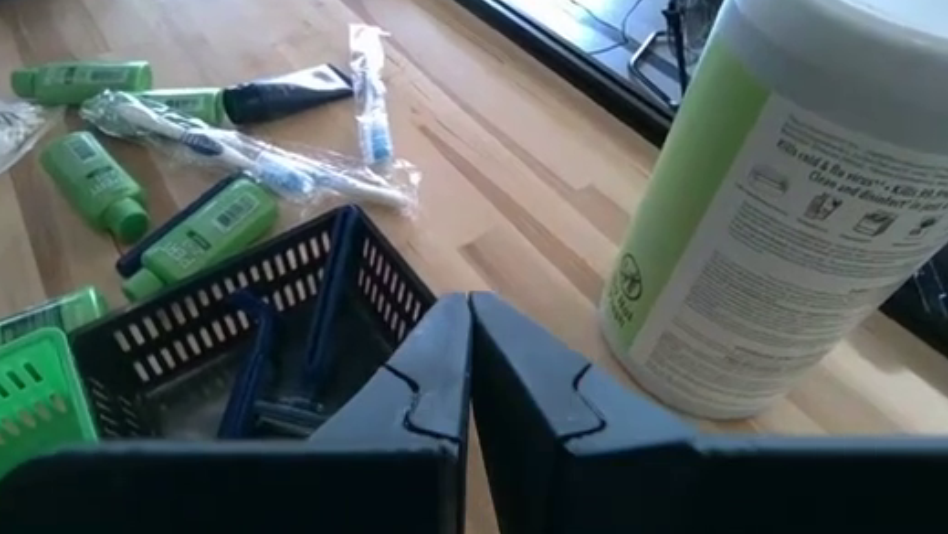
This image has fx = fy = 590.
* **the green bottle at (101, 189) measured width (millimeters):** 37
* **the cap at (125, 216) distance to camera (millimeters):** 352
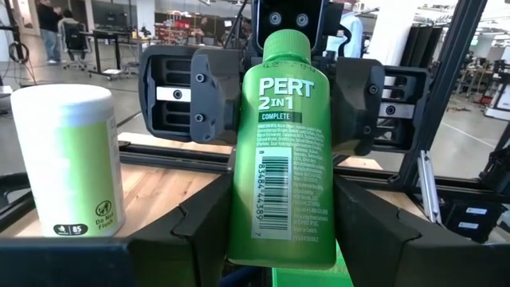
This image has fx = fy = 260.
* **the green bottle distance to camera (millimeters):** 82
